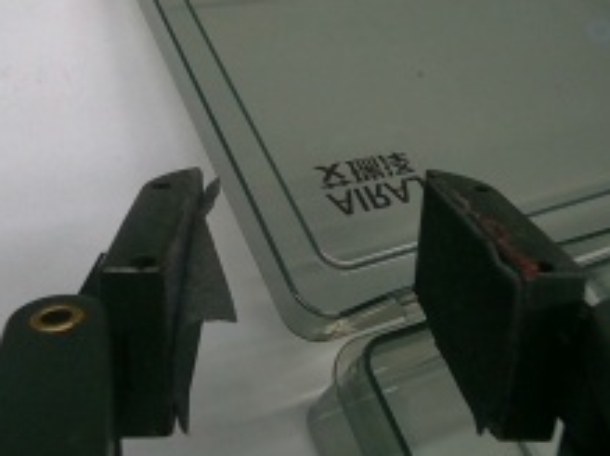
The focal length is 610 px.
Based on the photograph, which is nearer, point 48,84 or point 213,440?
point 213,440

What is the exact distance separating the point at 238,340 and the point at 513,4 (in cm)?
16.9

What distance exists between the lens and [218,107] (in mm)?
156

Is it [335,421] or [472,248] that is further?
[335,421]

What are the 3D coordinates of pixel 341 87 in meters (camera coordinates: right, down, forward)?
(0.011, -0.042, 0.179)

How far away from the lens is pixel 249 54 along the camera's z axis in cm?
17.4

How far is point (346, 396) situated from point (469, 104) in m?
0.121

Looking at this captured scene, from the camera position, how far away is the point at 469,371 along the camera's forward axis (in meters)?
0.086

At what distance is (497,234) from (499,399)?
21 mm

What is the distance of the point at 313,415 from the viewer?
13.3 cm

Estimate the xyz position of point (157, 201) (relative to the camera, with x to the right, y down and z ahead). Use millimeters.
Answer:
(-22, -4, 89)

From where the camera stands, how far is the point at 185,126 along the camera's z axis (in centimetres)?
16.0

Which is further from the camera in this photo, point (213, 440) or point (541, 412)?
point (213, 440)

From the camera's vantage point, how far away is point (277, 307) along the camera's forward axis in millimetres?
142

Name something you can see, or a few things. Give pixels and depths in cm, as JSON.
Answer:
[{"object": "lid", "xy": [486, 79], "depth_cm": 20.1}, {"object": "box", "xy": [388, 412], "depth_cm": 9.7}]

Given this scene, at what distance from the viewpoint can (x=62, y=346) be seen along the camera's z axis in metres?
0.063

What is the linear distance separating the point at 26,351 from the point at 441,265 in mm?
59

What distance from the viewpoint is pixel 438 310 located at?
0.307 ft
